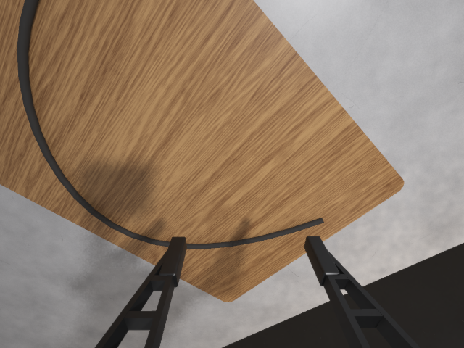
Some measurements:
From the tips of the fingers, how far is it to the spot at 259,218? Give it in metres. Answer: The spot at 259,218 is 0.107 m away.
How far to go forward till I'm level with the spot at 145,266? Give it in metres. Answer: Estimated 0.094 m.
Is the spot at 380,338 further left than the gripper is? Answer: Nope
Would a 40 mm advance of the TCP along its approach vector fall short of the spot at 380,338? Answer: Yep
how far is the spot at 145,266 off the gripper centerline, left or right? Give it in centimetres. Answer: It comes to 12.0 cm left.
